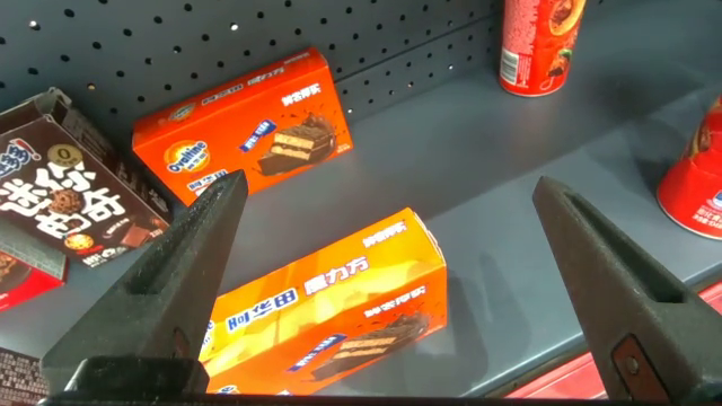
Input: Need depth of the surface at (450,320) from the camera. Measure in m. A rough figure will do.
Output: I'd estimate 0.27 m.
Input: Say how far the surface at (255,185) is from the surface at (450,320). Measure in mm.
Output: ~230 mm
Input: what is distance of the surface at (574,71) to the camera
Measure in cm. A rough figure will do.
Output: I'd say 40 cm.
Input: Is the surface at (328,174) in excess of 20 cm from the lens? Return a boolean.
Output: True
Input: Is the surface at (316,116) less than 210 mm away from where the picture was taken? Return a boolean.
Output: False
